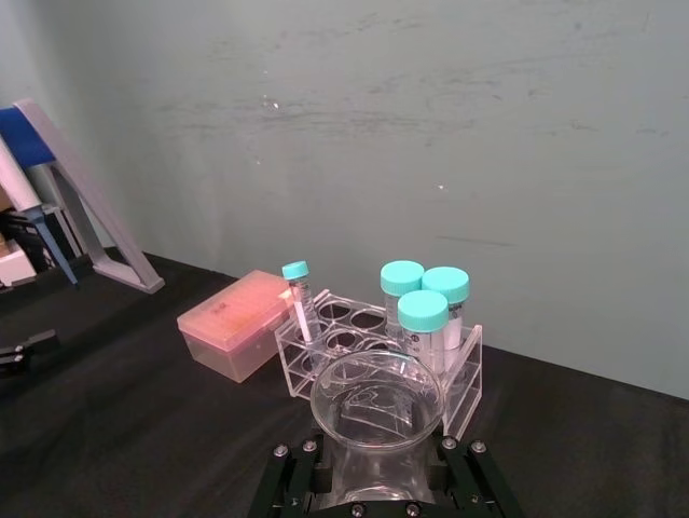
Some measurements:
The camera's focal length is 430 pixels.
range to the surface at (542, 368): 379 millimetres.
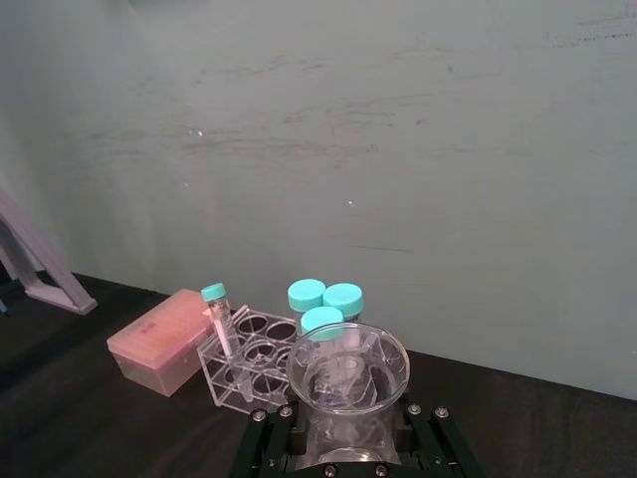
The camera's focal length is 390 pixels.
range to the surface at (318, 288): 346 millimetres.
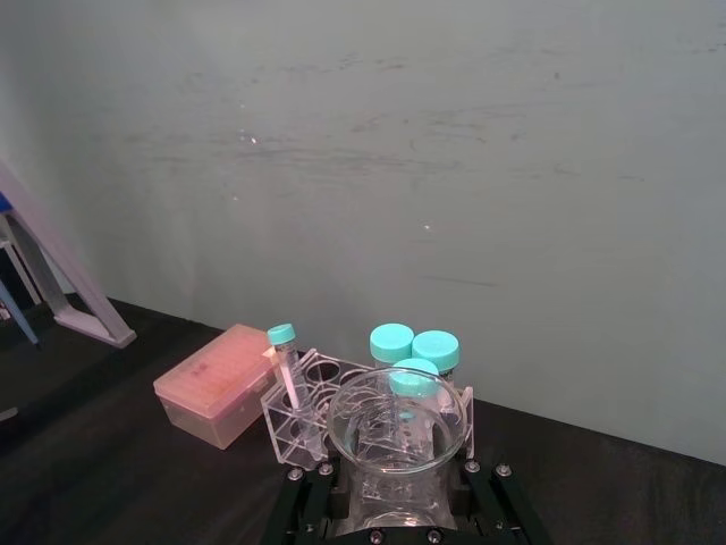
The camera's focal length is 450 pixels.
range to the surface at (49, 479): 411 millimetres.
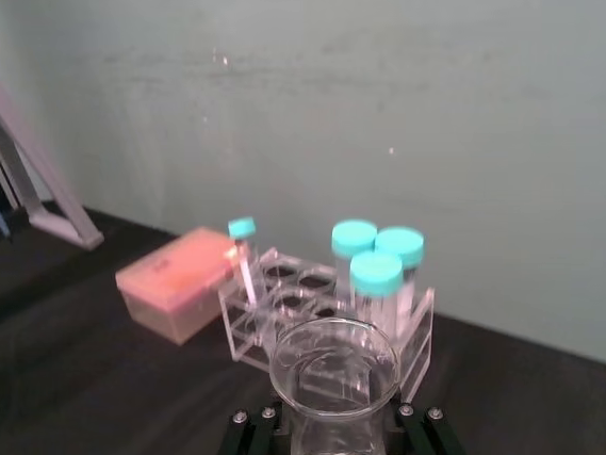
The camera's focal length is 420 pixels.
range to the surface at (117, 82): 972 millimetres.
